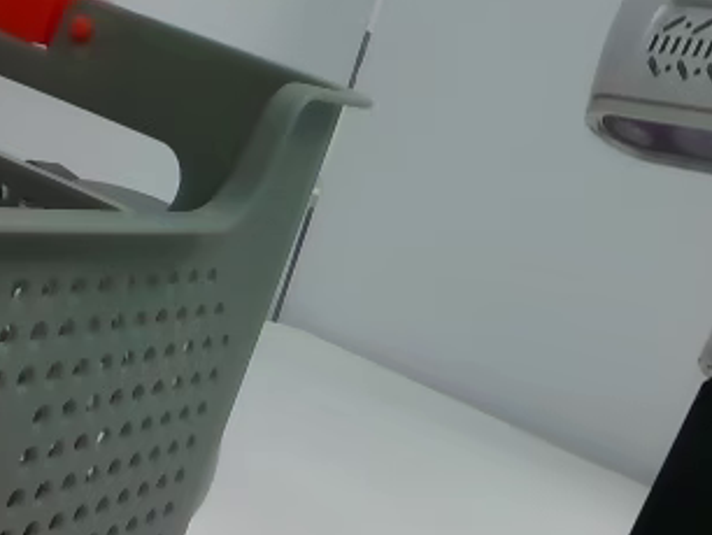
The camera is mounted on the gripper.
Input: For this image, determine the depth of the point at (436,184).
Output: About 93.5 centimeters
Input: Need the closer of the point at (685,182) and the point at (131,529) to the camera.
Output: The point at (131,529)
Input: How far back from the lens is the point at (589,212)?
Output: About 90.0 centimeters
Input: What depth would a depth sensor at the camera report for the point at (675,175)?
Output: About 87.9 centimeters
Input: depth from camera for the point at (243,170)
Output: About 35.7 centimeters
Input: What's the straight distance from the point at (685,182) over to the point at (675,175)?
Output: About 0.7 centimeters
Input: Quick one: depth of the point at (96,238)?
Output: About 29.4 centimeters
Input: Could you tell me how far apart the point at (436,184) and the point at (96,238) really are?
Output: About 65.2 centimeters
